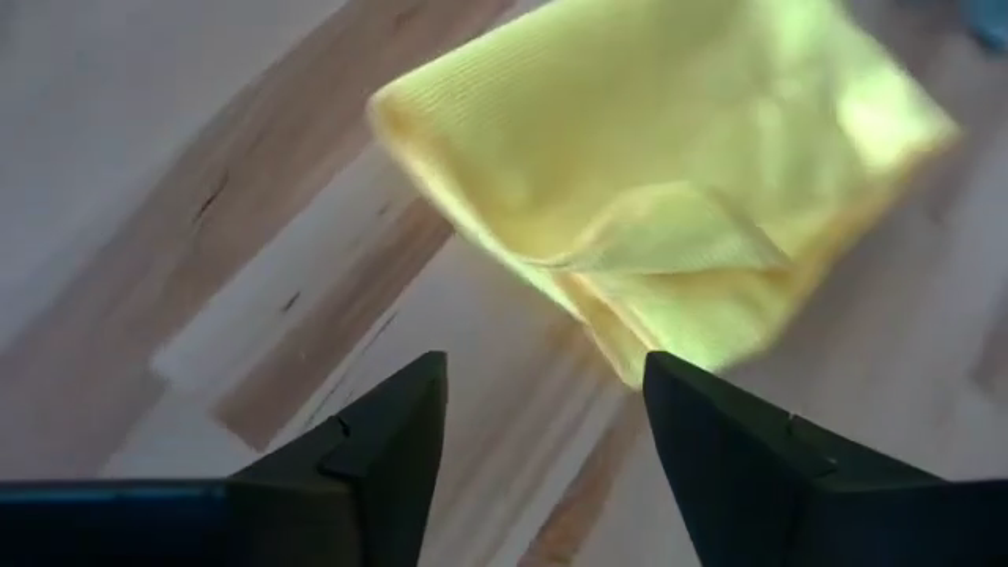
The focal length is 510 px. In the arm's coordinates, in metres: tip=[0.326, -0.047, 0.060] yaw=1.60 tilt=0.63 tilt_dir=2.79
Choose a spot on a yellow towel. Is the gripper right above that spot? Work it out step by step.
Yellow towel: at (663, 147)
Going straight down, the gripper lands at: (485, 388)
Gap right in the image: about 0.068 m
Gap up in the image: about 0.092 m
Image right, in the arm's axes = (cos(yaw), sin(yaw)) = (cos(1.60), sin(1.60)) = (-0.029, 1.000)
Image up, in the arm's axes = (-sin(yaw), cos(yaw)) = (-1.000, -0.029)
Move = gap right * image right + gap up * image up = 0.068 * (-0.029, 1.000) + 0.092 * (-1.000, -0.029) = (-0.094, 0.065) m
Goal = tip + move = (0.326, -0.047) + (-0.094, 0.065) = (0.232, 0.018) m
Distance to move = sqrt((-0.094)^2 + 0.065^2) = 0.114 m
Lined up (within 0.02 m)? 0.114 >= 0.02, so no
